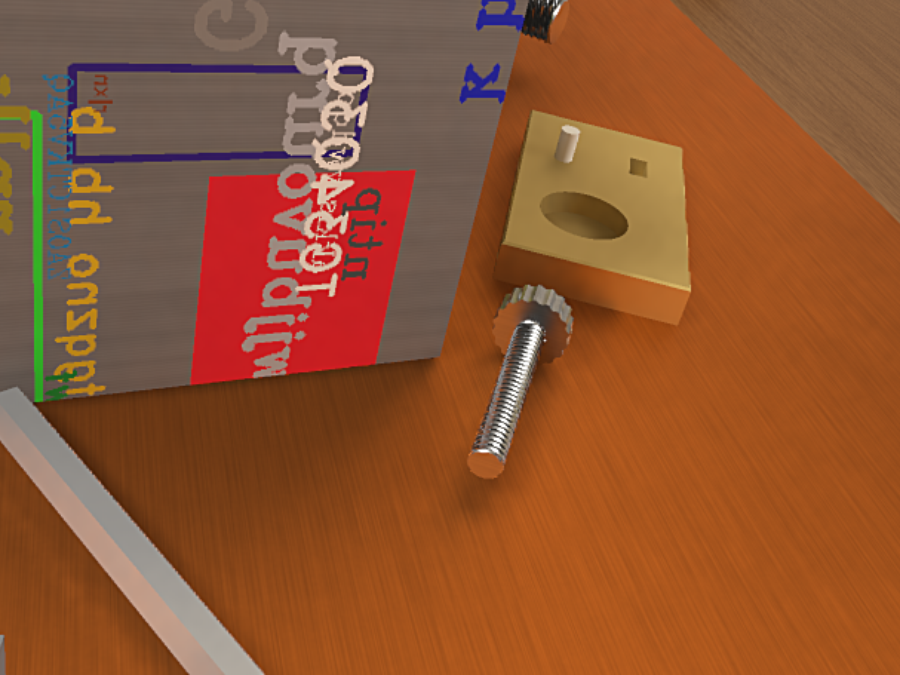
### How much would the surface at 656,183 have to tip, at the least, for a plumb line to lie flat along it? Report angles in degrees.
90°

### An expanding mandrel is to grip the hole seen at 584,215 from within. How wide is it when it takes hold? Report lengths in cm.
2.0 cm

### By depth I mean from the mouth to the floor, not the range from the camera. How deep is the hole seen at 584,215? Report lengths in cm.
0.5 cm

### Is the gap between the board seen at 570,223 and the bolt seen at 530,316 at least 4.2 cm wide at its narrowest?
Nope

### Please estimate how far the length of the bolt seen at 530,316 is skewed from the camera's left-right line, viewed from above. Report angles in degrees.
76°

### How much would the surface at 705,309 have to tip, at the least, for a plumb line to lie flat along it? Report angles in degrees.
90°

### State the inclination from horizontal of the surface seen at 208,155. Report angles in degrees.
90°

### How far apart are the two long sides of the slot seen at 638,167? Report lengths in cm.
0.4 cm

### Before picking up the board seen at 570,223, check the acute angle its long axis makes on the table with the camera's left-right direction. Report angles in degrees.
82°

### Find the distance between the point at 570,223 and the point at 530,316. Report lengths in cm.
5.2 cm

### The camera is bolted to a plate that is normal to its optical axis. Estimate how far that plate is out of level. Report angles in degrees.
55°

